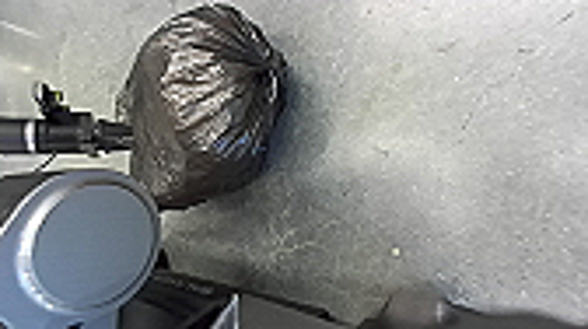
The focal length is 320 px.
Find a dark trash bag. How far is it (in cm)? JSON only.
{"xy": [201, 99], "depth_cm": 40.3}
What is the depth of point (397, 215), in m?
0.42
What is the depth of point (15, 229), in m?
0.23
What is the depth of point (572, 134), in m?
0.33
